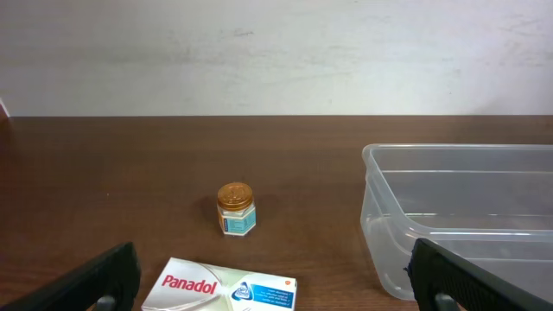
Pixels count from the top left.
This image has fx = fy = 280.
narrower than 3 in, the jar?
(A) No
(B) Yes
(B)
Which is nearer to us in this shot, the container at (x=461, y=195) or the box at (x=196, y=286)?
(A) the container
(B) the box
(B)
In three-dimensional space, how far apart are the box at (x=196, y=286) and the container at (x=461, y=195)?
(A) 28 in
(B) 13 in
(B)
Tell me how far into the scene the jar sits, measured from the camera.
(A) 58 in
(B) 127 in
(C) 27 in
(D) 12 in
(D)
